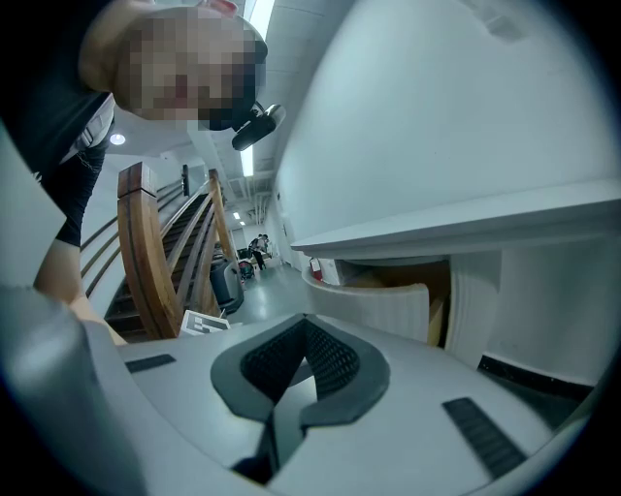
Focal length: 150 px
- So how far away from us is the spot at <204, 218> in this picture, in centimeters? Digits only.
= 157.2
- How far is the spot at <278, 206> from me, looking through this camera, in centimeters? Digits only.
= 358.8
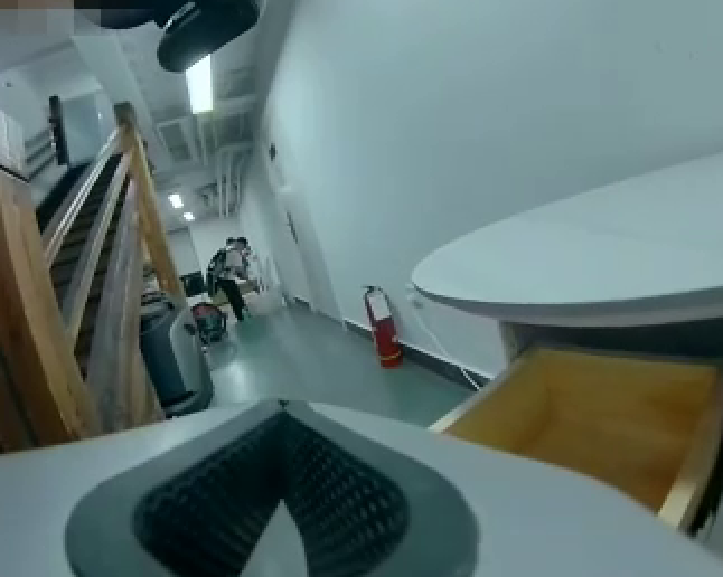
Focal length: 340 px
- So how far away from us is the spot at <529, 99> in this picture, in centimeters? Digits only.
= 74.1
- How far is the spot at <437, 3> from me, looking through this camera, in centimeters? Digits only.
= 80.7
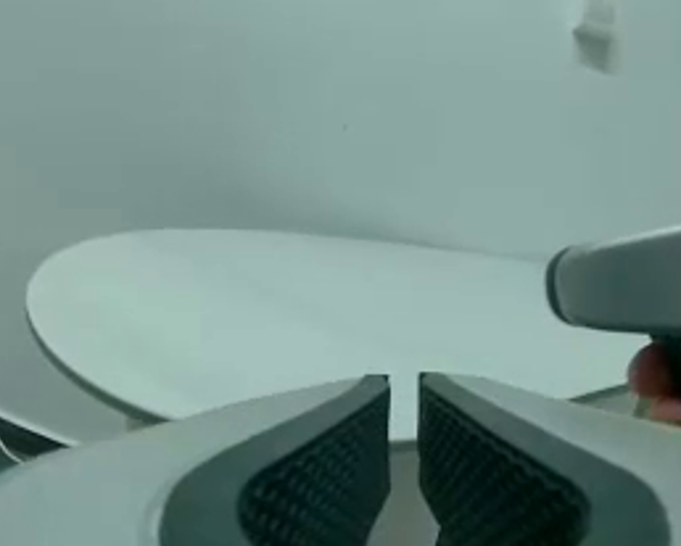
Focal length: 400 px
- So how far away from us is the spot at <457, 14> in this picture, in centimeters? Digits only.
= 67.9
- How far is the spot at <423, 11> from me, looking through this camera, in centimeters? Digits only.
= 68.3
